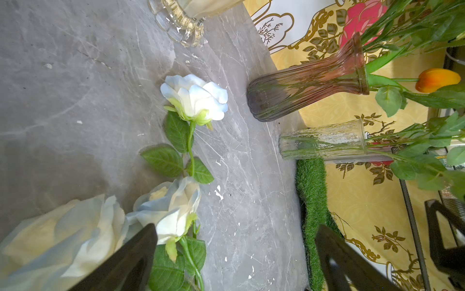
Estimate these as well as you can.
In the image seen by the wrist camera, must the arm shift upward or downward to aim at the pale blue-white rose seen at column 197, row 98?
up
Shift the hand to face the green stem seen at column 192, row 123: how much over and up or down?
5.7 cm to the left / 0.6 cm up
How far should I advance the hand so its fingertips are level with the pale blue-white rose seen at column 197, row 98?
13.5 cm
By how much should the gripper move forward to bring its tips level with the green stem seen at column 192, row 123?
15.0 cm
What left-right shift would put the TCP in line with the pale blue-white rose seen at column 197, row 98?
4.4 cm to the left
